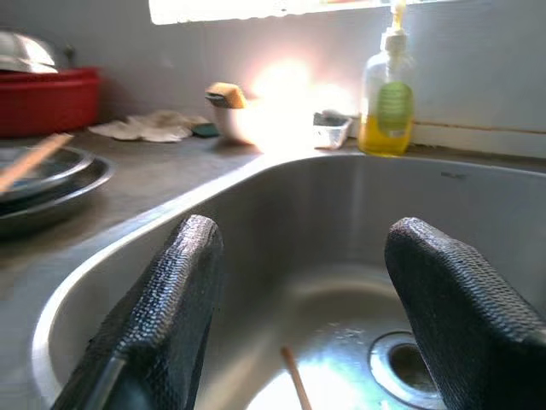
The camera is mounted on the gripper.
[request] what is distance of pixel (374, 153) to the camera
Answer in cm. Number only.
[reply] 47.7
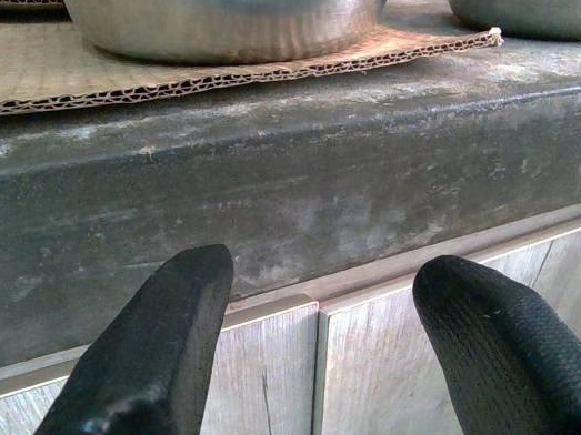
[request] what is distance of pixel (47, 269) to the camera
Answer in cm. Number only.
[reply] 15.1
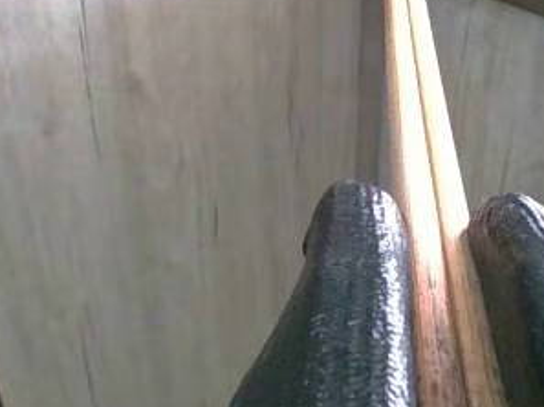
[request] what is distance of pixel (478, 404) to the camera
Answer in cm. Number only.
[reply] 7.5
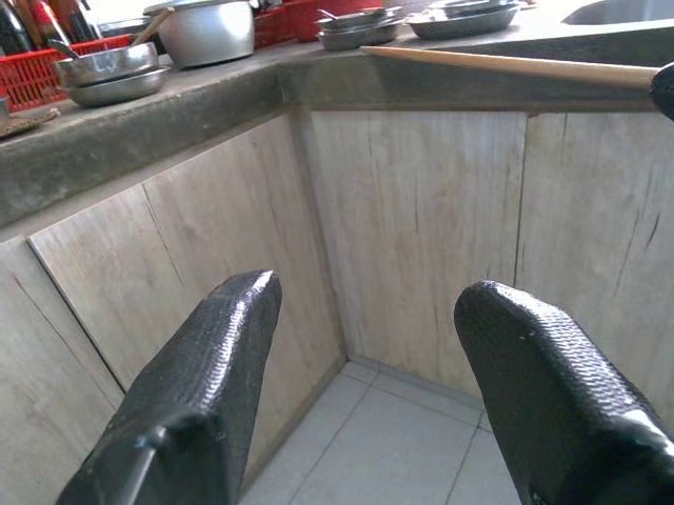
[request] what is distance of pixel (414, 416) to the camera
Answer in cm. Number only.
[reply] 99.6
